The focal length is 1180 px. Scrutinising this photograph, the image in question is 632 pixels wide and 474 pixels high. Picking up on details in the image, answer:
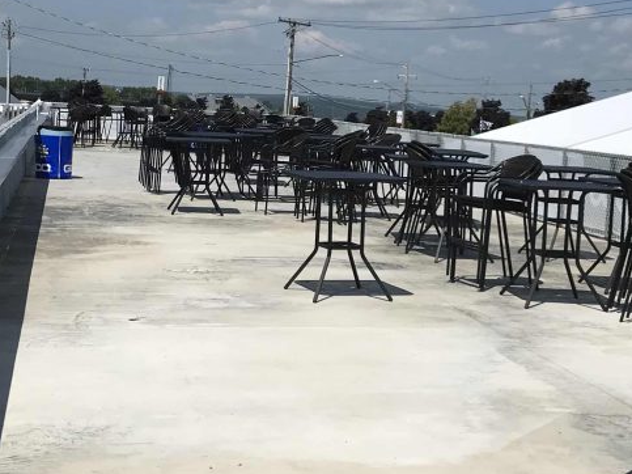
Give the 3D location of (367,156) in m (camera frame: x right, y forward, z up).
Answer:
(0.72, 16.57, 1.13)

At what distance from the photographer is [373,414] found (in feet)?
21.0

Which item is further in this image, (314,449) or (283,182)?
(283,182)

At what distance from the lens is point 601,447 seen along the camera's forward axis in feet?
19.5

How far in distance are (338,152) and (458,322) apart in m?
5.17

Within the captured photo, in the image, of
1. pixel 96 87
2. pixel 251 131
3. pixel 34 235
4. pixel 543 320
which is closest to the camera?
pixel 543 320

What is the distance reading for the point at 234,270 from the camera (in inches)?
445

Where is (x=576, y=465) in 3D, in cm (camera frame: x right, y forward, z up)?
(123, 564, -108)

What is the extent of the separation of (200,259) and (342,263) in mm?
1433

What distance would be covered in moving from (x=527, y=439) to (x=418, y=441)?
58 centimetres

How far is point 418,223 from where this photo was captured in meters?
14.3

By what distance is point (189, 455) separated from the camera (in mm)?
5567

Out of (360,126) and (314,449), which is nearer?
(314,449)

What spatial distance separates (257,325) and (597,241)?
294 inches

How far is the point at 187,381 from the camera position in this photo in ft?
22.8

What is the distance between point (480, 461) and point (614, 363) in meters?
2.58

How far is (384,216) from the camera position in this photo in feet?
55.1

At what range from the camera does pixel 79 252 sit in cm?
1211

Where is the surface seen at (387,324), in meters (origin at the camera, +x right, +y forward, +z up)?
(0.54, 8.98, -0.66)

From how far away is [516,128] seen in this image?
21350 millimetres

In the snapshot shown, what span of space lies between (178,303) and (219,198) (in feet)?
30.6

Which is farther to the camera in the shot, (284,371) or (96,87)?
(96,87)

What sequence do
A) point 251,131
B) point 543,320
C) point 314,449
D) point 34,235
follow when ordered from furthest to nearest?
point 251,131 → point 34,235 → point 543,320 → point 314,449
